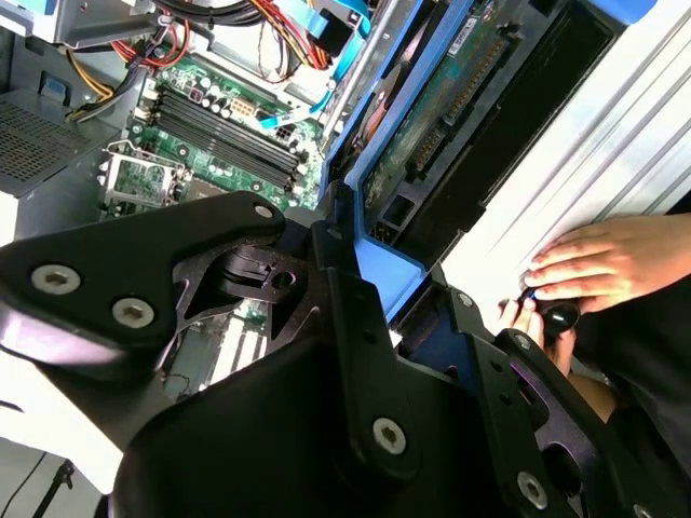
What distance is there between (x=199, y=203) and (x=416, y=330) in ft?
0.238

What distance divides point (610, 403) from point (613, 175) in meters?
0.343

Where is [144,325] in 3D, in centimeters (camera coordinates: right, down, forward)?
(-3.1, 1.1, 6.6)

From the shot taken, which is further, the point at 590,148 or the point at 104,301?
the point at 590,148

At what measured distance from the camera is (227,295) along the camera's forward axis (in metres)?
0.106

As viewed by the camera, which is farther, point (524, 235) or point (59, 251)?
point (524, 235)

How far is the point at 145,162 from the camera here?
1.272ft

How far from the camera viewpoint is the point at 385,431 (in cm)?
6.6

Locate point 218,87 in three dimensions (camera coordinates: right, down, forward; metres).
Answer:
(-0.108, -0.146, 0.367)

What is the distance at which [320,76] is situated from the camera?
0.372 m

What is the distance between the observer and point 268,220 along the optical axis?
4.23 inches

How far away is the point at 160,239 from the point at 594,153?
45.1 centimetres

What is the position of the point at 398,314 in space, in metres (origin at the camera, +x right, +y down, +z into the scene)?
(0.018, 0.019, 0.138)

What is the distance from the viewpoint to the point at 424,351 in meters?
0.120

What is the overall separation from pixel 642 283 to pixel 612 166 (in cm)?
12.3

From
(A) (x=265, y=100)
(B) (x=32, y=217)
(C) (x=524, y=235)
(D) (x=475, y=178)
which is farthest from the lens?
(C) (x=524, y=235)

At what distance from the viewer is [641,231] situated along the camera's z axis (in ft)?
1.432

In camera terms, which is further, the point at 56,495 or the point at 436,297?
the point at 56,495

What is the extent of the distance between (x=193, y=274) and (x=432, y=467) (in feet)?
0.195

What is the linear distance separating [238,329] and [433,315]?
0.401m

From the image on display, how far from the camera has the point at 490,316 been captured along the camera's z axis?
526 millimetres

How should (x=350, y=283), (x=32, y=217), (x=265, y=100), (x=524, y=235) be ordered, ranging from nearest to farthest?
(x=350, y=283), (x=32, y=217), (x=265, y=100), (x=524, y=235)

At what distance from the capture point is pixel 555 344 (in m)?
0.498
